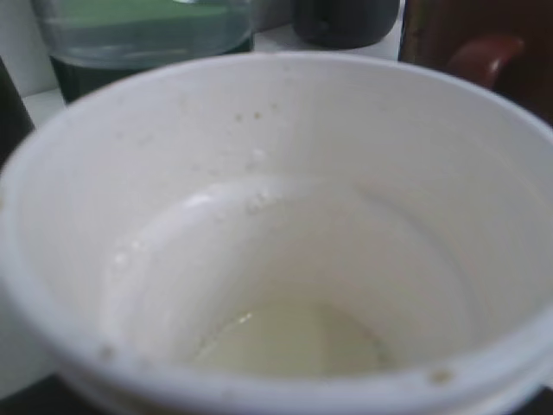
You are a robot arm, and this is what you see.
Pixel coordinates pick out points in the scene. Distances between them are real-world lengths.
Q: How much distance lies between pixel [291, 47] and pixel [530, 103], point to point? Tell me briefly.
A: Approximately 9.4 inches.
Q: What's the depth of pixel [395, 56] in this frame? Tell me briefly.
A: Maybe 13.1 inches.
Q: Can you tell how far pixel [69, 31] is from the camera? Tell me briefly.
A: Close to 4.2 inches.
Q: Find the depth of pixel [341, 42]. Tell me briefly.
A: Looks like 13.4 inches.
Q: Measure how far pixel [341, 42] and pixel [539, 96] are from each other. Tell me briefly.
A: It's about 8.5 inches.
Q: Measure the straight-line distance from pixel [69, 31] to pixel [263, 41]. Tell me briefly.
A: Best guess: 11.3 inches.
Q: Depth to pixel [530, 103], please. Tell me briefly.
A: Its depth is about 5.9 inches.
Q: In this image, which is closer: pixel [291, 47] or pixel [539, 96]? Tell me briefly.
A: The nearer one is pixel [539, 96].
